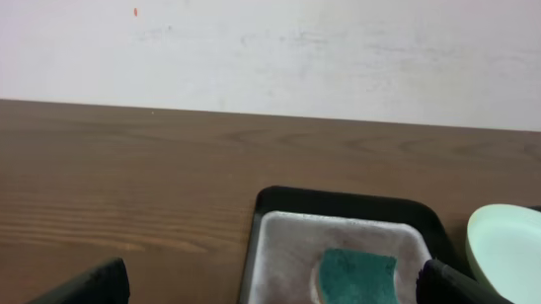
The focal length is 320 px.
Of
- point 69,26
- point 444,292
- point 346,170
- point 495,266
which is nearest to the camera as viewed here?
point 444,292

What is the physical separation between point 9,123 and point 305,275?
0.546m

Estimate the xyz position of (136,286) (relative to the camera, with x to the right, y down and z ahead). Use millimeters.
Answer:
(-115, 116, 272)

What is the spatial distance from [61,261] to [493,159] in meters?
0.628

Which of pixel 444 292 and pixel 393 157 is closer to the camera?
pixel 444 292

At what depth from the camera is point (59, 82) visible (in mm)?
607

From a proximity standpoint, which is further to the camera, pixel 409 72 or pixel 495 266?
pixel 409 72

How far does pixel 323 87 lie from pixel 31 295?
0.517m

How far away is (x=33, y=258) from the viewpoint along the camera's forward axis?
293 mm

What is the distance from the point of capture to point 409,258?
1.020ft

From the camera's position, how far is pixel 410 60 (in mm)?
590

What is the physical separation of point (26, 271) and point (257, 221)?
212 millimetres

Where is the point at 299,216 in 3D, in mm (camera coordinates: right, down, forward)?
(32, 72, 353)

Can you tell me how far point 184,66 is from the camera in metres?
0.587

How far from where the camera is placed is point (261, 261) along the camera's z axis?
0.965 feet

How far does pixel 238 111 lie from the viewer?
62.7 cm

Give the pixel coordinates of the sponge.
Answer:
[365, 295]

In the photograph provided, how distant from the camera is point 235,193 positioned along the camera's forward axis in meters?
0.399
